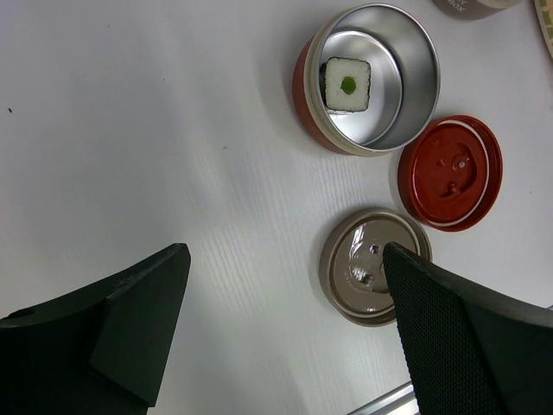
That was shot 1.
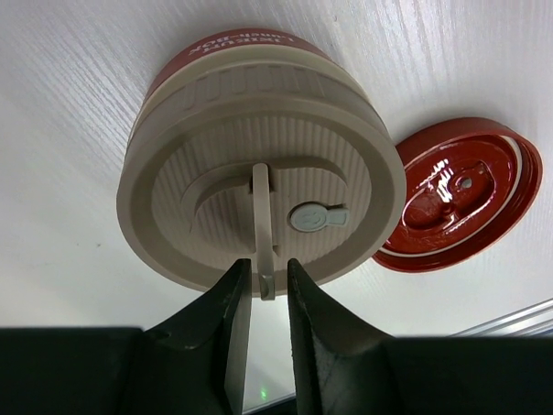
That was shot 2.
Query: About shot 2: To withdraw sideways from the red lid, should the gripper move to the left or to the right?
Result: left
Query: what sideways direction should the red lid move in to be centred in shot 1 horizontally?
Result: left
